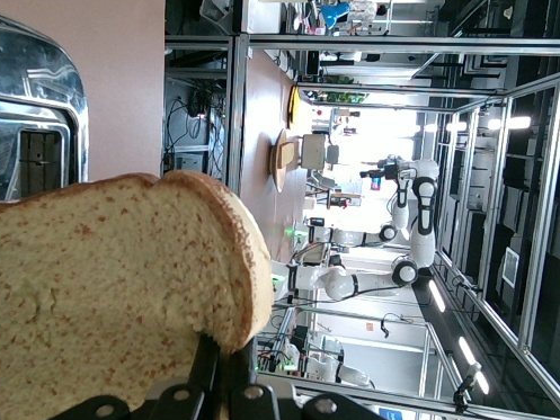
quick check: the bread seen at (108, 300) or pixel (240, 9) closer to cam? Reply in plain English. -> Comparing the bread seen at (108, 300) and pixel (240, 9), the smaller distance from the camera belongs to the bread seen at (108, 300).
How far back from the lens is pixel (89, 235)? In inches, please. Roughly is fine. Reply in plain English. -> Pixel (89, 235) is at a depth of 6 in.
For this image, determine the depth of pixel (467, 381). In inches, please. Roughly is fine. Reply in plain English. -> The camera is separated from pixel (467, 381) by 58 in.
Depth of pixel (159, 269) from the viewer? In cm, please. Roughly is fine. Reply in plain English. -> Pixel (159, 269) appears at a camera distance of 15 cm.
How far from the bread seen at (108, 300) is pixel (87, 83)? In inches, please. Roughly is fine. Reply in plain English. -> From pixel (87, 83) to the bread seen at (108, 300) it is 19 in.
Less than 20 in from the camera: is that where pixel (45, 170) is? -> Yes
